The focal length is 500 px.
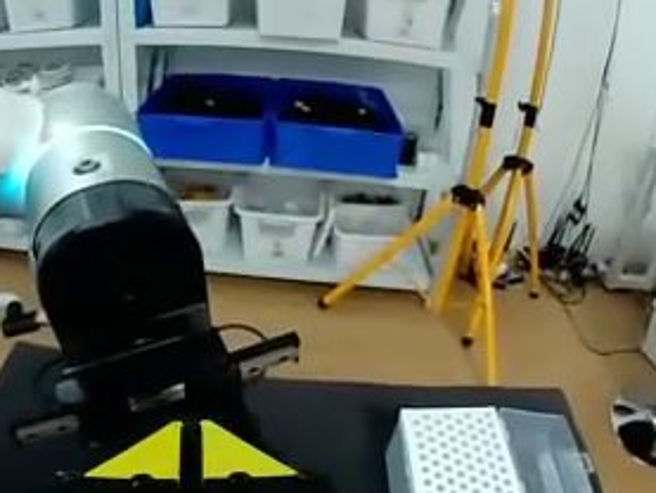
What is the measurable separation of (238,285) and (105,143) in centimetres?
165.7

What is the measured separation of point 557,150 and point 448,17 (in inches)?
33.05

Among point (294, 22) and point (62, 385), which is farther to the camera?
point (294, 22)

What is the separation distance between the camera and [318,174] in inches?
63.13

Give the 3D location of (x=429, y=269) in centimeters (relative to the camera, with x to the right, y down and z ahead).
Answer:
(41.3, 8.8, 198.2)

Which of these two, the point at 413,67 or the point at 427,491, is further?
the point at 413,67

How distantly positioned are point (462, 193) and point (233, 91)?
0.959 meters

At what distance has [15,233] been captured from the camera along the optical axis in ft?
5.682

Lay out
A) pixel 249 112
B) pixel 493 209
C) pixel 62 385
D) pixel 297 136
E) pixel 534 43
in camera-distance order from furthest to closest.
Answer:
pixel 493 209 → pixel 534 43 → pixel 249 112 → pixel 297 136 → pixel 62 385

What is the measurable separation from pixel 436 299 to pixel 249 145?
918 mm

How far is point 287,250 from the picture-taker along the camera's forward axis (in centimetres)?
180.6

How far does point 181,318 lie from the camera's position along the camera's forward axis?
0.201m

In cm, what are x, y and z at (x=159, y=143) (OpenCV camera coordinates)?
(-53.1, -33.6, 151.8)

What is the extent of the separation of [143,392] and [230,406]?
0.135 feet

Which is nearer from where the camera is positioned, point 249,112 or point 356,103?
point 249,112

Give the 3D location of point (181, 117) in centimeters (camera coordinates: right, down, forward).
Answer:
(-44.2, -40.3, 146.2)

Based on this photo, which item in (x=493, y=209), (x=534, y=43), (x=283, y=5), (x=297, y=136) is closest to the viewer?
(x=283, y=5)

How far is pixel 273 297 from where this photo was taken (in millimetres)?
1882

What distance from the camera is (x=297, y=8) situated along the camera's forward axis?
1.303 m

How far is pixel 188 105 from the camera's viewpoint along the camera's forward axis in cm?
167.2

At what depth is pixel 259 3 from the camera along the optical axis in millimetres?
1300

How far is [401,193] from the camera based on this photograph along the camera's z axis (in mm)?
2097

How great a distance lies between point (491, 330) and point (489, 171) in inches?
35.06
